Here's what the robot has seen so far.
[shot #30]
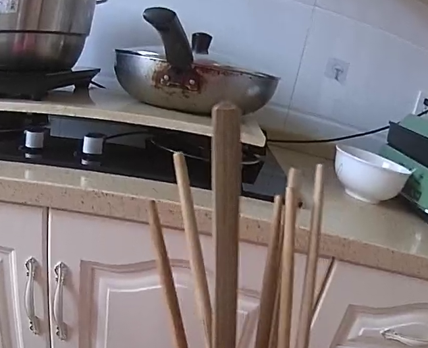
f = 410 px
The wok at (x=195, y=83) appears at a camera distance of 64.7 centimetres.
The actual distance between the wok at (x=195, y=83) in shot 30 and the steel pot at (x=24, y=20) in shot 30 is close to 33.9 centimetres.
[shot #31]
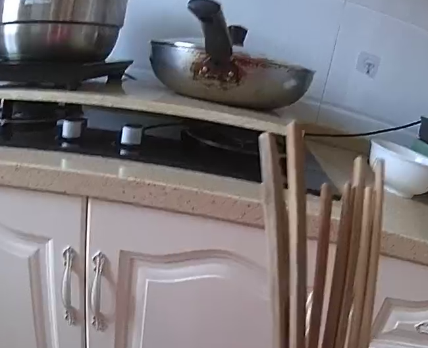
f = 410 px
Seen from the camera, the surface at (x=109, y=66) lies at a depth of 80.8 centimetres.
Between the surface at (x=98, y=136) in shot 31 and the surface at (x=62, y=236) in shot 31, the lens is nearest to the surface at (x=62, y=236) in shot 31.
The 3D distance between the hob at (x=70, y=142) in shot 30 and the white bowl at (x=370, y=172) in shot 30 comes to 52.4 centimetres.
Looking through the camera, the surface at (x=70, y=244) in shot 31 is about 56.6 centimetres away.
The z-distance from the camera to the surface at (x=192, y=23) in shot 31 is 101.4 centimetres.
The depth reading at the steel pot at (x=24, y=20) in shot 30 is 64.8 centimetres.
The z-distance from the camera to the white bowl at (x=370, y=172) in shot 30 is 69.4 centimetres.
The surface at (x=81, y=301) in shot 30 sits 57.1 centimetres from the camera.
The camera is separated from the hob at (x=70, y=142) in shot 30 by 67.5 centimetres.
